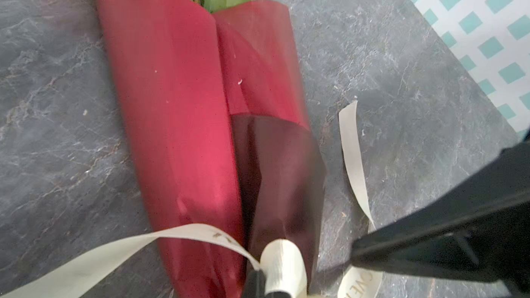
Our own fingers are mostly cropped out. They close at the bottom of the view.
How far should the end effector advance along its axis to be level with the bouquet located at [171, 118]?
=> approx. 7.5 cm
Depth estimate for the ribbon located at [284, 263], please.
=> approx. 9.4 cm
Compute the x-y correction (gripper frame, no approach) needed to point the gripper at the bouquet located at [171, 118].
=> 5.2 cm to the left / 3.3 cm up
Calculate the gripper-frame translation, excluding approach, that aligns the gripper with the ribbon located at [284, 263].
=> 0.8 cm to the right / 0.8 cm up
